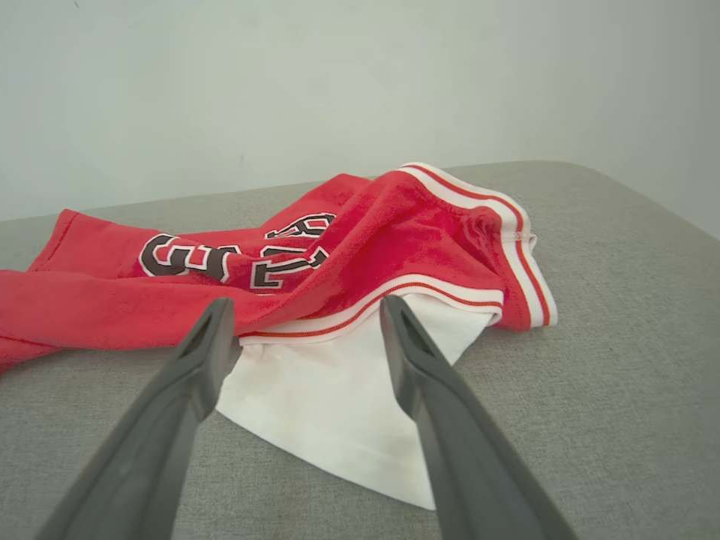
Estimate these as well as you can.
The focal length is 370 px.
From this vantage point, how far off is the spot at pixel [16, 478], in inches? Approximately 6.5 inches.
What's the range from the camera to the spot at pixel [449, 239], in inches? Estimated at 8.9 inches.
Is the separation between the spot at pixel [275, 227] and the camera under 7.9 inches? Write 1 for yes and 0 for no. 0
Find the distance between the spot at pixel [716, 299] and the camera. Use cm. Depth: 26.2 centimeters.
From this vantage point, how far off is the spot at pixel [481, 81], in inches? Close to 23.5 inches.
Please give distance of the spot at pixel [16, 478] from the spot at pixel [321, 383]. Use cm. Around 17.4 centimeters.
